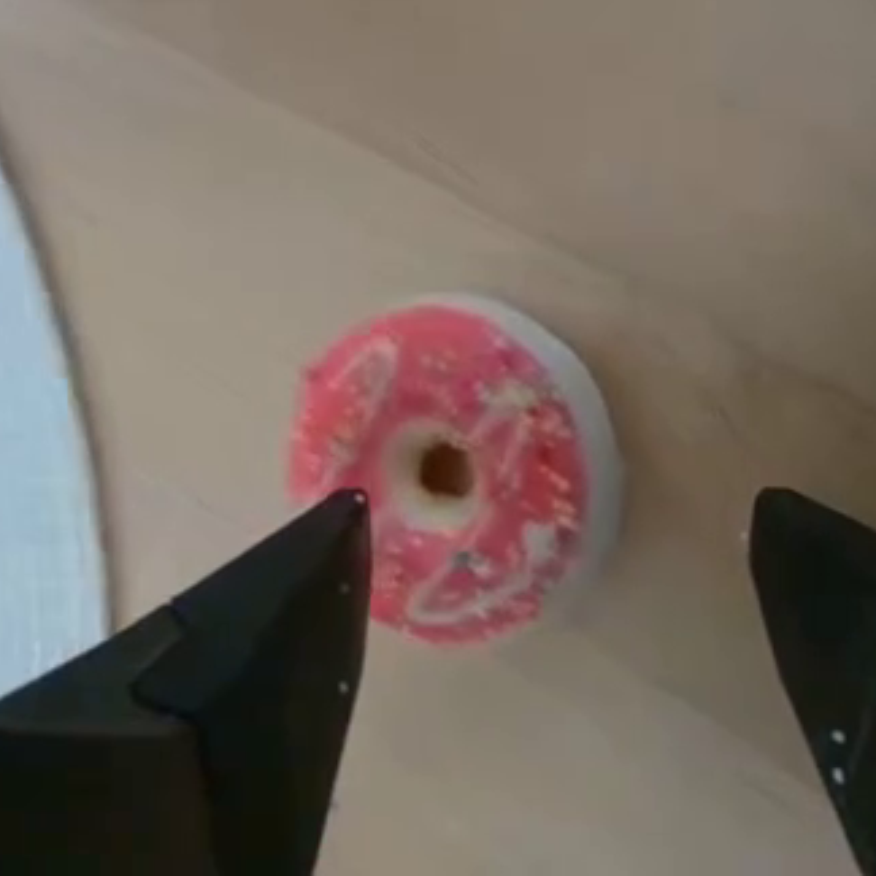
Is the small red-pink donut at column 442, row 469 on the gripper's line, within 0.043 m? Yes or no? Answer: yes
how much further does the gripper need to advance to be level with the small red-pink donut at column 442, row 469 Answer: about 1.7 cm
